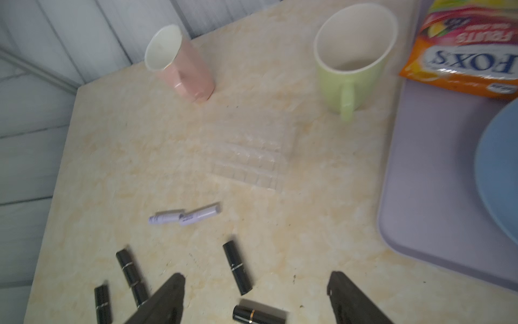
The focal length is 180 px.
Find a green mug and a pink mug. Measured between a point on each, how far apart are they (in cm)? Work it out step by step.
Green mug: at (355, 39), depth ≈ 23.3 cm
Pink mug: at (168, 43), depth ≈ 32.9 cm
Gap in the image plane ≈ 29.3 cm
Depth gap = 32.9 − 23.3 = 9.6 cm
Distance = √(gap in the image plane² + depth gap²) = √(29.3² + 9.6²) = 30.8 cm
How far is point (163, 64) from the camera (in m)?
0.340
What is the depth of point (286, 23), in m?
0.359
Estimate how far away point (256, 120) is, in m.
0.339
